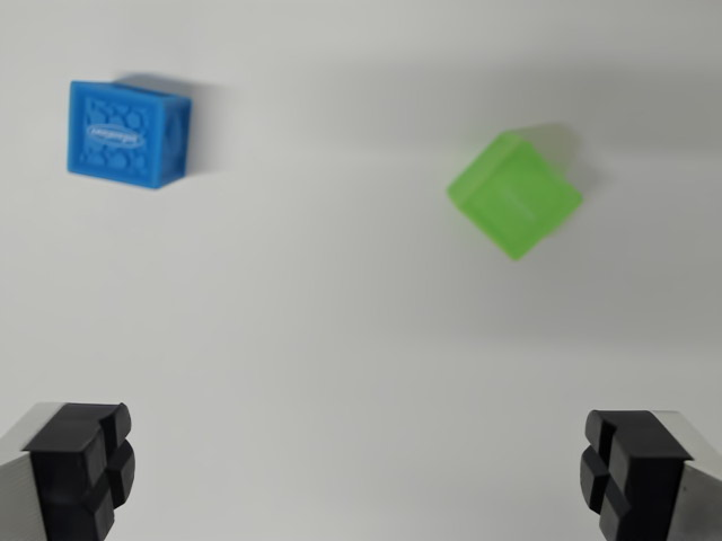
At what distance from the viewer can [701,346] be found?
16.58 inches

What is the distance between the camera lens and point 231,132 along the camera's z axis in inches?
15.11

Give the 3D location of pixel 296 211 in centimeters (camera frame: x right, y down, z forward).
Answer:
(-5.2, -4.3, 39.8)

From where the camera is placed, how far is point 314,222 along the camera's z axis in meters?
0.40

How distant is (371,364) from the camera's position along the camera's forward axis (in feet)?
1.41

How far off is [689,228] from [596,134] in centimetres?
9.5

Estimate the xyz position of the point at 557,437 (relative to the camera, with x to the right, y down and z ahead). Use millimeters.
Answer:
(145, 128, 445)

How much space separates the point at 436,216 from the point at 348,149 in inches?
3.00

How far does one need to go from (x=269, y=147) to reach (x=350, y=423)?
21.7 cm

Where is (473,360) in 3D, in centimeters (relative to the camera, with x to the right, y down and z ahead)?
(7.7, 6.6, 42.8)

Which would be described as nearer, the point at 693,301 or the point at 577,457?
the point at 693,301

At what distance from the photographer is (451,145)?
38.3 cm

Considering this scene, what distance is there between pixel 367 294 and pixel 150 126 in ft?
0.59

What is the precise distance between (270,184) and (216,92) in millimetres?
68

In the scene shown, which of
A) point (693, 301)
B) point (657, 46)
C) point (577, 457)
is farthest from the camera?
point (577, 457)

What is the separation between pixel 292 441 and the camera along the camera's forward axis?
1.476 feet

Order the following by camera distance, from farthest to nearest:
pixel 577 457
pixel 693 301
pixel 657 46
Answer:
pixel 577 457, pixel 693 301, pixel 657 46

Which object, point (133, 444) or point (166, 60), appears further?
point (133, 444)

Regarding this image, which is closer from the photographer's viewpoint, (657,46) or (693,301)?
(657,46)

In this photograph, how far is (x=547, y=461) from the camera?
1.479 feet

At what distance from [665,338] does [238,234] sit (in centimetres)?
31.7

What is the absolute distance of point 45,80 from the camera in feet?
1.24

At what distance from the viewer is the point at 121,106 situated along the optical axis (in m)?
0.33
